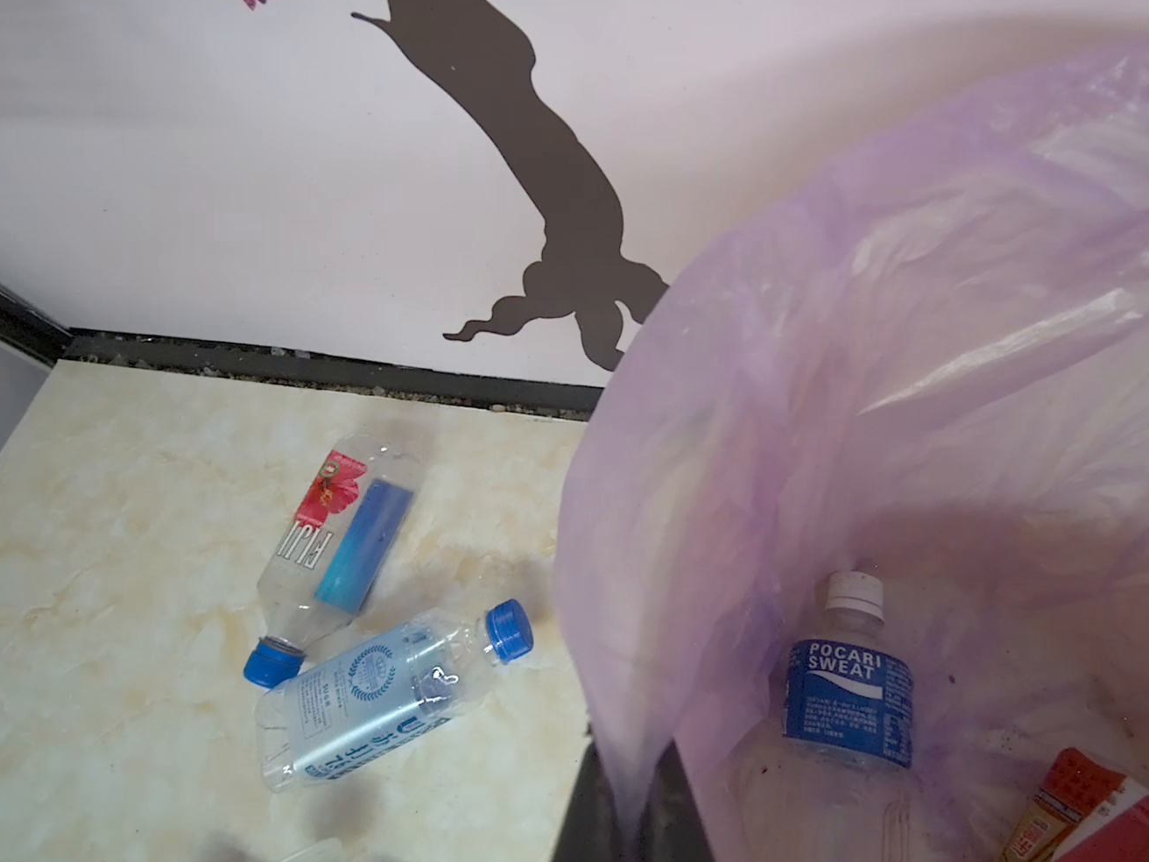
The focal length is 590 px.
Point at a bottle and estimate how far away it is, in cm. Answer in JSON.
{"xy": [383, 693], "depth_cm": 33.6}
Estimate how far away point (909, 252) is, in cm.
12.4
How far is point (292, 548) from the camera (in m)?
0.39
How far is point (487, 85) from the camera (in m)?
0.29
